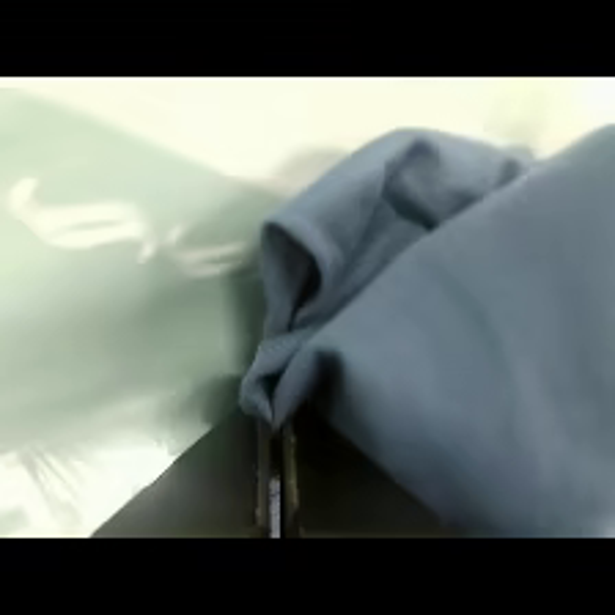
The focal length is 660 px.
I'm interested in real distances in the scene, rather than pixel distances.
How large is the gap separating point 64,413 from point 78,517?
32mm

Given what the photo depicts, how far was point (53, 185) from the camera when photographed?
124mm

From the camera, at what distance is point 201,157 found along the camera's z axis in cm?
14.6

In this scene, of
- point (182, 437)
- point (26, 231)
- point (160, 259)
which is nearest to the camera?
point (26, 231)

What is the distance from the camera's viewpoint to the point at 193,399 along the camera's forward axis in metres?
0.174

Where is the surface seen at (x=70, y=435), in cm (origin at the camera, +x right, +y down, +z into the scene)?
(-4.9, 2.7, 15.0)

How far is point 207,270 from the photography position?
16.0 cm

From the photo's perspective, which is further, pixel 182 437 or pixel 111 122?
pixel 182 437

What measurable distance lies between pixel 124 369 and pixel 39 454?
0.026 meters

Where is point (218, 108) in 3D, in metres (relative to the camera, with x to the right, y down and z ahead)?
(-0.015, -0.046, 0.144)

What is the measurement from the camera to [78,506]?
0.161 metres

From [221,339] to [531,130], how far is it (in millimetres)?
150

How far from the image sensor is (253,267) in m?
0.171

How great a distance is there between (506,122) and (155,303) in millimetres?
147

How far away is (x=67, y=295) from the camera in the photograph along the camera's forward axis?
0.445 ft

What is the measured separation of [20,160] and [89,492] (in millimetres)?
83

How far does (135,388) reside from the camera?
159 mm

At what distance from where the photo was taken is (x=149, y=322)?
154 millimetres

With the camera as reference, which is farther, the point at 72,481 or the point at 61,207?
the point at 72,481

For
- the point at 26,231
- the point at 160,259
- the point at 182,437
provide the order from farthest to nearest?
the point at 182,437 > the point at 160,259 > the point at 26,231

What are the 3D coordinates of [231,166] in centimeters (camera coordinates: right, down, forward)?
(-1.3, -3.5, 15.3)

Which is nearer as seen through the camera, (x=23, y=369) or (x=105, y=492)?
(x=23, y=369)
